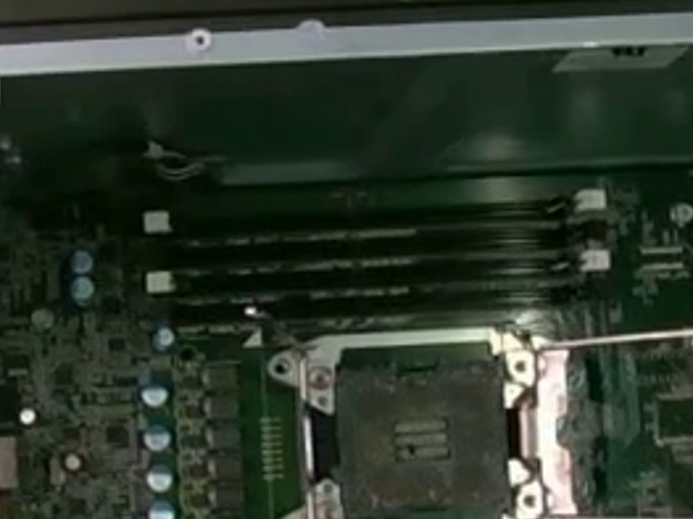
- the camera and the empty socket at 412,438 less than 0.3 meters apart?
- no
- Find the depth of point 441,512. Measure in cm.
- Close to 36.5 centimeters.
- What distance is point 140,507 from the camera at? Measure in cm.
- 34.6 centimeters or so.
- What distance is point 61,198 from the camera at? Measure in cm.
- Close to 35.5 centimeters.
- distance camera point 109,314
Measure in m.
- Point 109,314 sits about 0.355 meters away.
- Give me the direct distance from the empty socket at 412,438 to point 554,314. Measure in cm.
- Roughly 6.7 centimeters.
